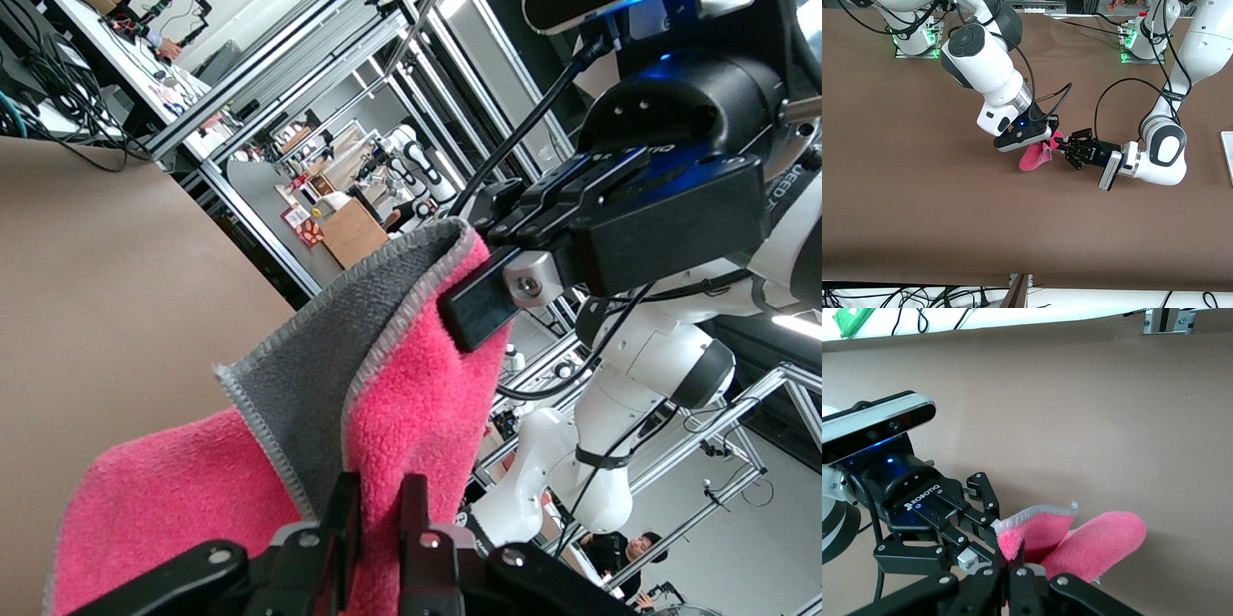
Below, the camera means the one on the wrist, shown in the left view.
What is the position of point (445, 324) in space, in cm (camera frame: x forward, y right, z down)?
(15.3, 0.9, 0.3)

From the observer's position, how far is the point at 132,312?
2.321 feet

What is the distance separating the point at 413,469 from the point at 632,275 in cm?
10.2

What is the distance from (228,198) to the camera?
69.08 inches

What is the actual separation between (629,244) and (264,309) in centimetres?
115.1

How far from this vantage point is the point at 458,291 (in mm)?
153

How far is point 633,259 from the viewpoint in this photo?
173 millimetres

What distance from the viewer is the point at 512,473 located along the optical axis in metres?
0.958

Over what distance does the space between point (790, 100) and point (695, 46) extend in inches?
1.77

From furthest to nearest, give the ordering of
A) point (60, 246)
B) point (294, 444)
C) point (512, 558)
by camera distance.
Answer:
1. point (60, 246)
2. point (294, 444)
3. point (512, 558)

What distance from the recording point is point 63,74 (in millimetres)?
967

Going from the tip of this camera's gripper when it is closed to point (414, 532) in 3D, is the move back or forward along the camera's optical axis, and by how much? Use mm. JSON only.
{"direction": "back", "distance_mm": 41}

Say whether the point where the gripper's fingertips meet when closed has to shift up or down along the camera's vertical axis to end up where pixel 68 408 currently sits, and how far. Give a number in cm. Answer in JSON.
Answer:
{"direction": "down", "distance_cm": 3.2}

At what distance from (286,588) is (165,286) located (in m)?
0.872

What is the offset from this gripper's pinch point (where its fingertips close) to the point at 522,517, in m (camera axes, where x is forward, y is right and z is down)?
(0.749, 0.210, 0.314)

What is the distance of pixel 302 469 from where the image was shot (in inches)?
6.30

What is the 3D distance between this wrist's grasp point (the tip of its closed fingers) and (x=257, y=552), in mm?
51

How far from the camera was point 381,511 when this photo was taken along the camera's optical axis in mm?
141

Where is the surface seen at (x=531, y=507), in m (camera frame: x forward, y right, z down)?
(0.919, 0.215, 0.360)

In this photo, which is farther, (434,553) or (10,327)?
(10,327)

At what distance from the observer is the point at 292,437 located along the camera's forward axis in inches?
6.24

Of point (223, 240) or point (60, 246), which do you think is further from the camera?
point (223, 240)

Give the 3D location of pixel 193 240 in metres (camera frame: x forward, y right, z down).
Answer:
(1.134, -0.507, -0.167)

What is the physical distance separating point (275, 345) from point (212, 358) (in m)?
0.724

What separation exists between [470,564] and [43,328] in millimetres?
591

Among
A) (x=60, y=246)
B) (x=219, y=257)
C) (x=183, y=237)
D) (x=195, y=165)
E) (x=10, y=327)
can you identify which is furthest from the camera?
(x=195, y=165)

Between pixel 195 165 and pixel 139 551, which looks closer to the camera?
pixel 139 551
